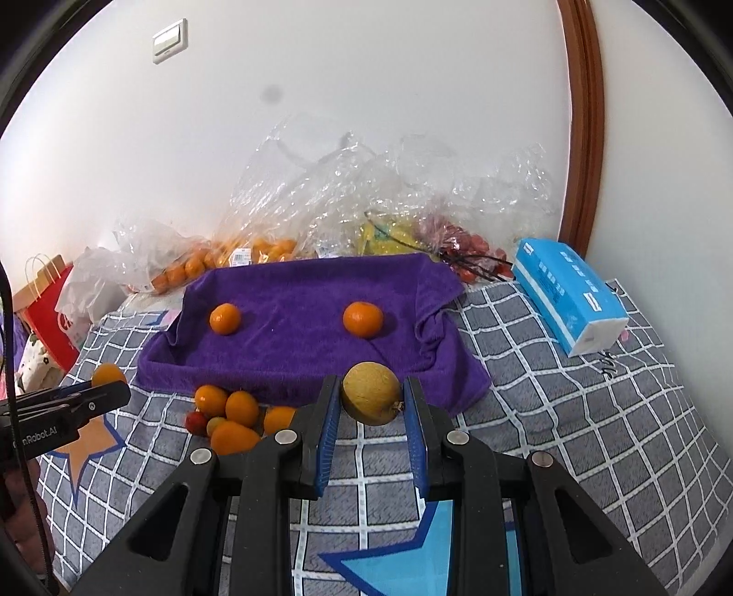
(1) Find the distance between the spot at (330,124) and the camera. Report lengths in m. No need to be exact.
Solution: 0.40
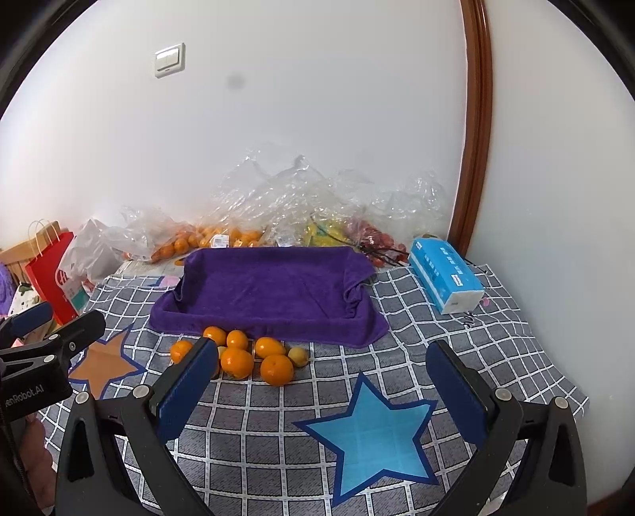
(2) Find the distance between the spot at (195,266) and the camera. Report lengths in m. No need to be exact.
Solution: 0.46
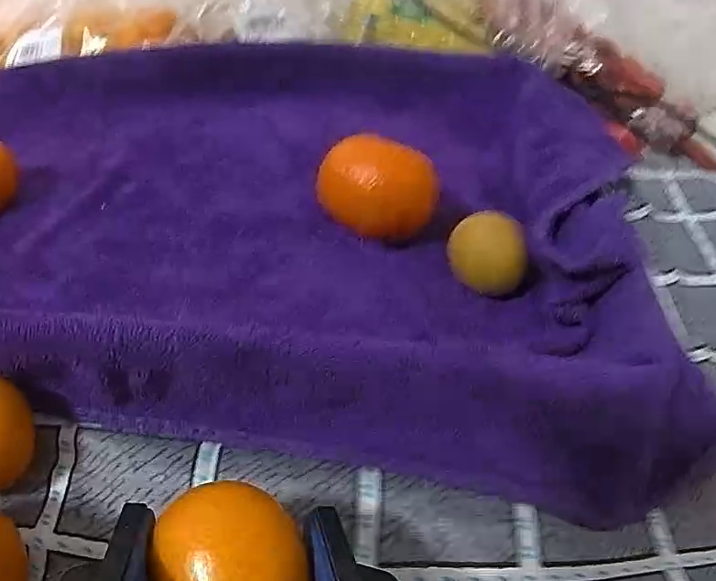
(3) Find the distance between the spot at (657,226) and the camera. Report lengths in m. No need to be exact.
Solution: 0.24
